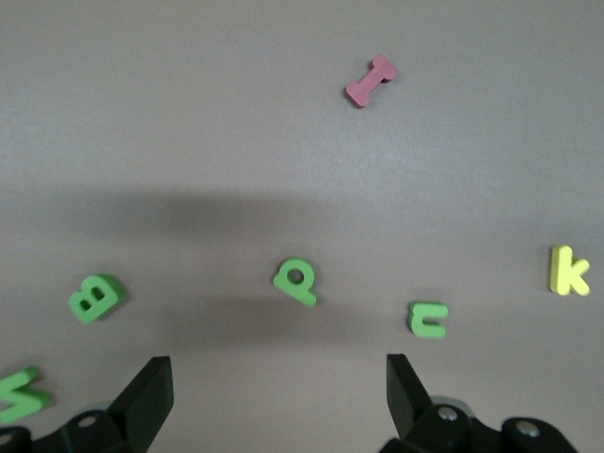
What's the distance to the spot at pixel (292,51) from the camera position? 23.4 cm
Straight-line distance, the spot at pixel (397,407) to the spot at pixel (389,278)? 12.7 cm
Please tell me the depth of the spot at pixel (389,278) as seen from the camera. 25.0 cm
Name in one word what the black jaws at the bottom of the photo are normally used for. Gripping
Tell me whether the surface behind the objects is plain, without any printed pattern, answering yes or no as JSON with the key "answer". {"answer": "yes"}
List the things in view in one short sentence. Several colourful toy letters lie on a plain grey surface, with two black gripper fingers at the bottom edge.
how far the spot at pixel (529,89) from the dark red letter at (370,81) 10.7 cm
